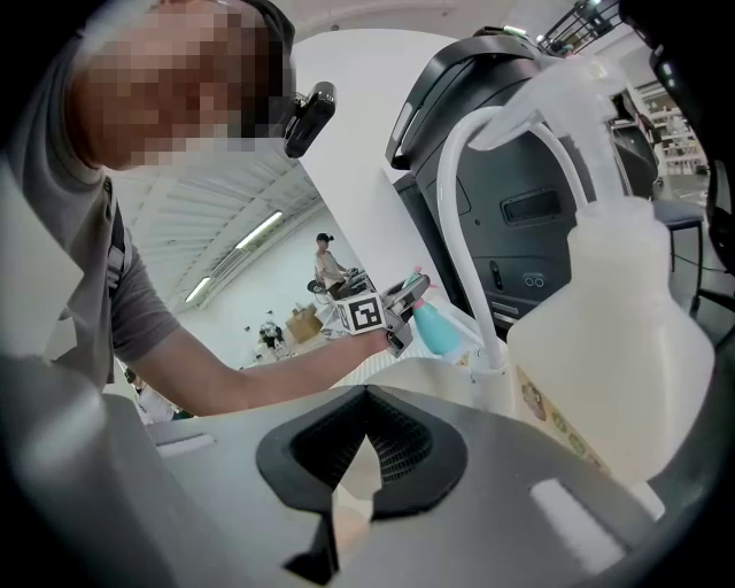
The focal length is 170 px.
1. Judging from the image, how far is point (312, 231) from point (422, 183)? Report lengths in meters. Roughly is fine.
It's about 3.82m.
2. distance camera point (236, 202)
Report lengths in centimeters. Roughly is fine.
I'd estimate 225cm.
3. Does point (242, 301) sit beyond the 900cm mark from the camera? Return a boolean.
false
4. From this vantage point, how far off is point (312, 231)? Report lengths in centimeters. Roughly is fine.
Looks like 385cm.
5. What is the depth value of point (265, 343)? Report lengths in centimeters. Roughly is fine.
The depth is 366cm.
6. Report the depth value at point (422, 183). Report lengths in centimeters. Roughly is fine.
Roughly 50cm from the viewpoint.
